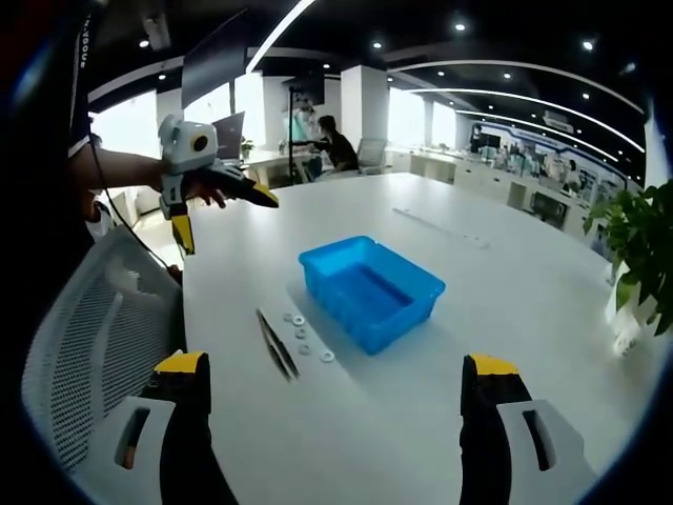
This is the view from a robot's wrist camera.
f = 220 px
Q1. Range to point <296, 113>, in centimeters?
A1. 171.5 centimeters.

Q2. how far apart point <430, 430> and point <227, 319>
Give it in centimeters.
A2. 27.3 centimeters.

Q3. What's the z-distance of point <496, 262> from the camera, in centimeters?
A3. 38.2 centimeters.

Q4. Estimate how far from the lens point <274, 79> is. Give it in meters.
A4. 2.913 meters.

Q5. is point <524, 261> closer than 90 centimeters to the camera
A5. Yes.

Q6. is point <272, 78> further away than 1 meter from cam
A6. Yes.

